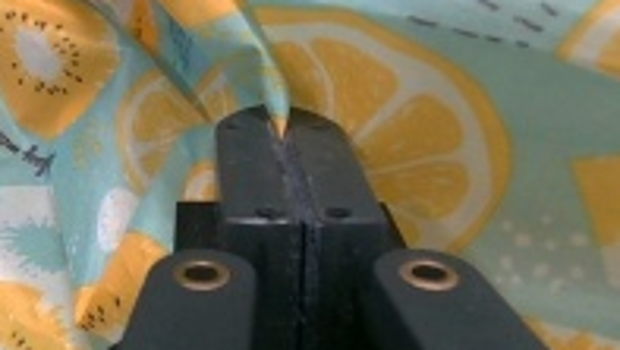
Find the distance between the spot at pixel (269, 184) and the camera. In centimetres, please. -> about 8.8 cm
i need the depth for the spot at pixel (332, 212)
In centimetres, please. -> about 8.3 cm
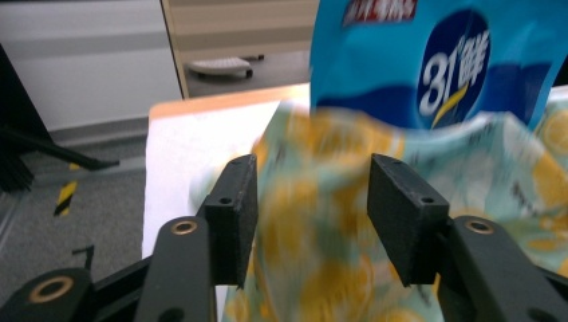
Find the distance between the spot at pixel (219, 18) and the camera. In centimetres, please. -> about 137.5 cm
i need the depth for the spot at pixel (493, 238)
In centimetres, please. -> about 6.4 cm
